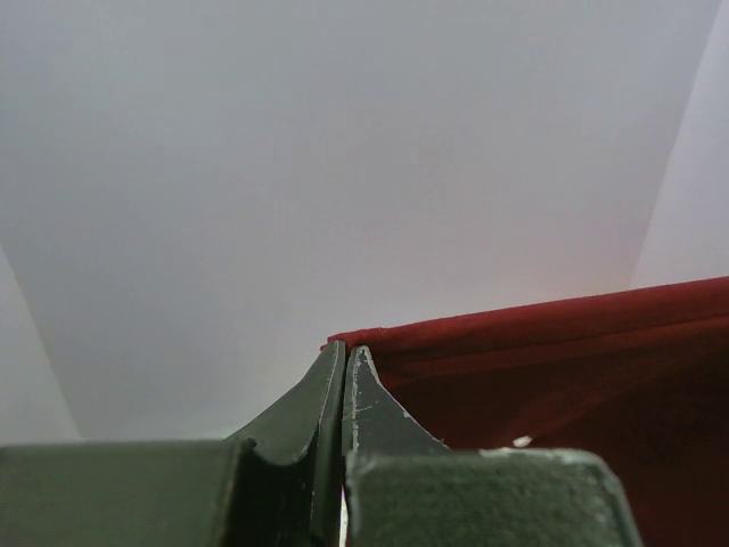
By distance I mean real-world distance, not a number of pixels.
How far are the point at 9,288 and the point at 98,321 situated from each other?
12.7 centimetres

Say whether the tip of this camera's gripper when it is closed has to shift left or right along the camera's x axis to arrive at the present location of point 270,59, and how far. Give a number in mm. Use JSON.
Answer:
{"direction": "left", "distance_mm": 134}

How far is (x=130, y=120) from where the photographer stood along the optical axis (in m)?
0.602

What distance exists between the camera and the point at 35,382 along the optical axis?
2.183ft

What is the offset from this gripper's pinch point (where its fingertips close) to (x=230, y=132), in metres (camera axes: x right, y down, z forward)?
(-0.198, -0.235, 0.496)

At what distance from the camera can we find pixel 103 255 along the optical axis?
26.40 inches

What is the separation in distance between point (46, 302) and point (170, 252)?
20.3 centimetres

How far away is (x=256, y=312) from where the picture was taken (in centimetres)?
78.5

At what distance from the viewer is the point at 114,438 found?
2.690 feet

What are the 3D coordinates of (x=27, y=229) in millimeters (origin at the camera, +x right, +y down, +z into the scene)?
(-492, -68, 627)

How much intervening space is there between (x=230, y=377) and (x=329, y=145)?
462 mm

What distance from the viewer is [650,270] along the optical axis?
3.300 ft

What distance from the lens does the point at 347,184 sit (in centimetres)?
72.9

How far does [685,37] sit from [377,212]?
645 millimetres

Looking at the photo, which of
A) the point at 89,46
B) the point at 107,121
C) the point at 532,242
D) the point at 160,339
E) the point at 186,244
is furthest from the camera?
the point at 532,242

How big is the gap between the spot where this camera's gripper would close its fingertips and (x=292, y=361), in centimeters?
73.0

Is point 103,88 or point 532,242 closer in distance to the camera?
point 103,88

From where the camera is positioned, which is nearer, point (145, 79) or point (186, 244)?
point (145, 79)

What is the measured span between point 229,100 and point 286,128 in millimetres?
87

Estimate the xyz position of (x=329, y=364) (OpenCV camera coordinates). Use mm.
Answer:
(-11, 23, 117)

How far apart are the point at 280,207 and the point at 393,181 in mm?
193

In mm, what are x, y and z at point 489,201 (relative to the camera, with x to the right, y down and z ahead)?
(217, -141, 823)

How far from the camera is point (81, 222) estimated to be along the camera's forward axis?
0.643 m

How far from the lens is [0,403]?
57.1 cm

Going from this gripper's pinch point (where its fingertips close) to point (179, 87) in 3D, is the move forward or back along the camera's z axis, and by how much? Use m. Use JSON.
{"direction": "forward", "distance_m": 0.453}

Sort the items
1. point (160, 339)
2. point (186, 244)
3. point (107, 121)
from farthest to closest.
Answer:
1. point (160, 339)
2. point (186, 244)
3. point (107, 121)

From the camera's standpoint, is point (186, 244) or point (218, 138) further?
point (186, 244)
